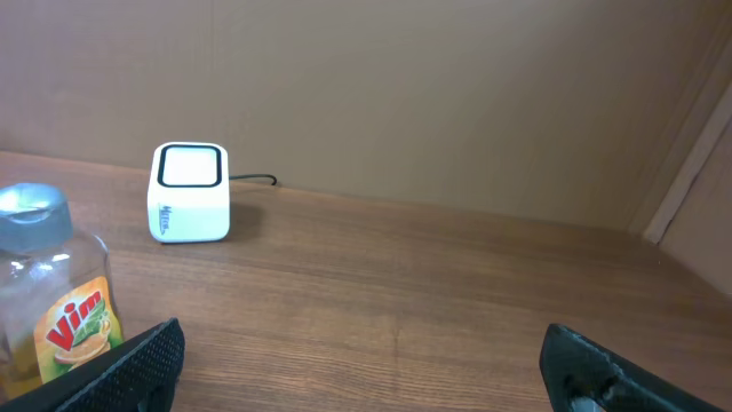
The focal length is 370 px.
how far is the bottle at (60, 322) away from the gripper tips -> 196mm.
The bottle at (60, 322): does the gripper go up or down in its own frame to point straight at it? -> Down.
